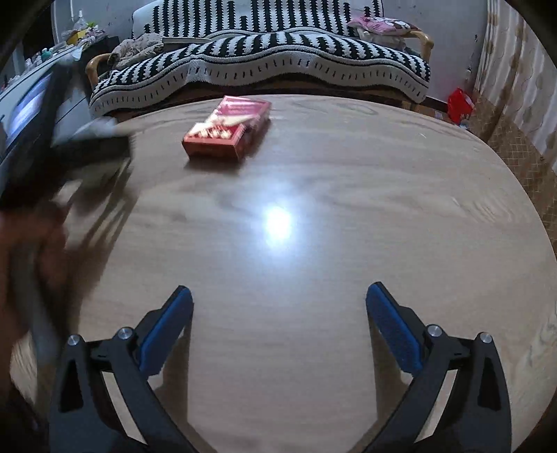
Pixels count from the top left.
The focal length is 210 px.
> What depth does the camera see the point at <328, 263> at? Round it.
13 centimeters.
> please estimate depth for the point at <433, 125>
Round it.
25 centimeters.
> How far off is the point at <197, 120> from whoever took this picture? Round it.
23 centimeters.
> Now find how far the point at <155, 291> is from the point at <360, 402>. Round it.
14 centimeters.
